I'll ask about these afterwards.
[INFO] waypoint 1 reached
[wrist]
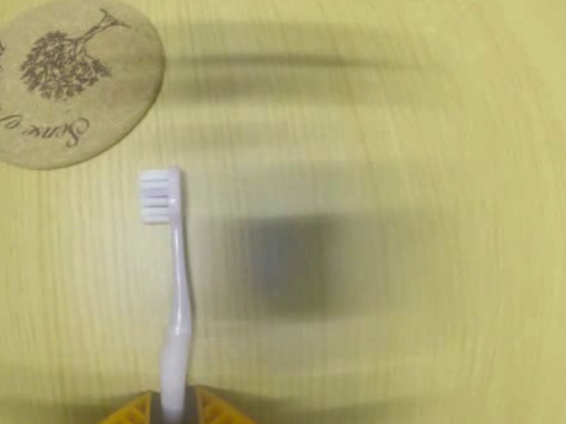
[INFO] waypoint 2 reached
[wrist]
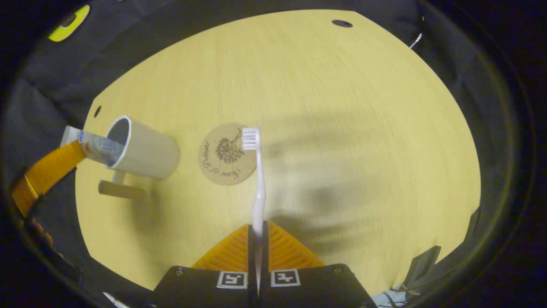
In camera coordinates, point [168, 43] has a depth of 0.416 m.
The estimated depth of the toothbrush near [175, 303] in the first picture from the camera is 0.137 m.
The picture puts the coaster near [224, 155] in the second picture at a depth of 0.234 m.
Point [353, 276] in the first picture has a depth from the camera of 0.151 m.
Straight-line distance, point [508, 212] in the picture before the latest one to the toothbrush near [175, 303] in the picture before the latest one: 0.159 m.
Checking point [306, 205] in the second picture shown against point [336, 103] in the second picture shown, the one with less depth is point [306, 205] in the second picture shown.
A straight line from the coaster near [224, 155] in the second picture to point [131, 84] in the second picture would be 0.538 m long.
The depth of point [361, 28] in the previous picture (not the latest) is 0.173 m.
